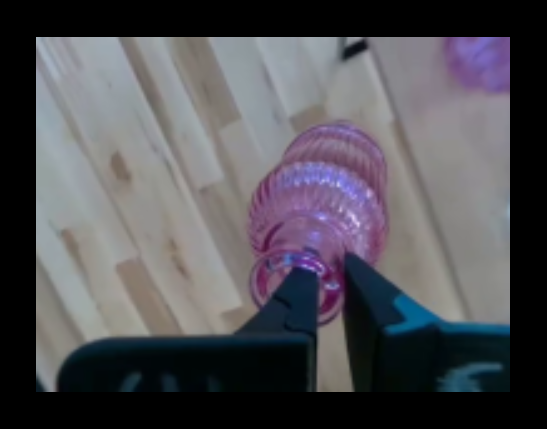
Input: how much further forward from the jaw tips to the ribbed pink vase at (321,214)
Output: 1.4 cm.
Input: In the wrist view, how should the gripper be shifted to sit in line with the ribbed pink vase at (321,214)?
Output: Left 0.1 cm, up 1.4 cm.
